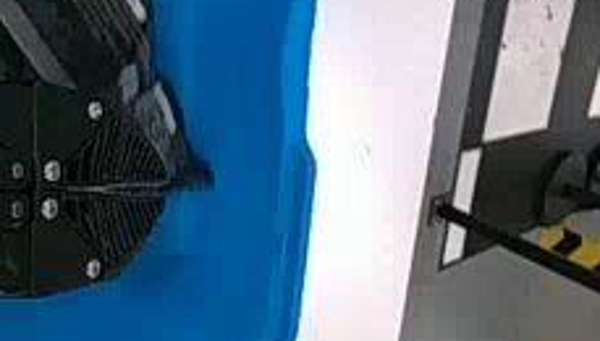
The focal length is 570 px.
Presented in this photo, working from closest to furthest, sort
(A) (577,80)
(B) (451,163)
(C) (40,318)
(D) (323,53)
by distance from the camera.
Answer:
1. (C) (40,318)
2. (D) (323,53)
3. (B) (451,163)
4. (A) (577,80)

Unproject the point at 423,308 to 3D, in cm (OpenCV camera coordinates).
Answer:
(43.6, 48.6, 195.7)

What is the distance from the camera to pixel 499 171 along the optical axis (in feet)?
6.463

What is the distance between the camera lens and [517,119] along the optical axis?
6.349ft

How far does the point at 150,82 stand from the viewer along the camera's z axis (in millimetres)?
259

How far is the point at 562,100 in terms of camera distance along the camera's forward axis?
2.085 m

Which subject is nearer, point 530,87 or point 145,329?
point 145,329

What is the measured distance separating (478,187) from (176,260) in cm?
174.7

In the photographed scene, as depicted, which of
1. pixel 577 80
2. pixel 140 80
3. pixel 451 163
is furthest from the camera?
pixel 577 80

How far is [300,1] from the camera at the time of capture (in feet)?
0.780

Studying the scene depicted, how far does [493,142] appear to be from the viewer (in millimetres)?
1891

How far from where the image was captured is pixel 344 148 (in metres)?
0.379

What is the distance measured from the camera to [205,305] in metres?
0.303

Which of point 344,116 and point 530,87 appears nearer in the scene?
point 344,116

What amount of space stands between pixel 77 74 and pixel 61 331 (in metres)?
0.127

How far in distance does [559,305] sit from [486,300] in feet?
1.213

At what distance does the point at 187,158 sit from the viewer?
29.0cm

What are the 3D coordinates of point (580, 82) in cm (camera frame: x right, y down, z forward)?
(108.7, -34.1, 212.6)

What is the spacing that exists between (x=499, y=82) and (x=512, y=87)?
91mm

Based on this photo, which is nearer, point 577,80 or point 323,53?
point 323,53

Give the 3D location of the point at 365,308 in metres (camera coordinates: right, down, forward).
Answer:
(0.053, 0.111, 0.451)

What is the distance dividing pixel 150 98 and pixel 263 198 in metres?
0.068

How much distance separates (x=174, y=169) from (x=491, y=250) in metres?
2.015
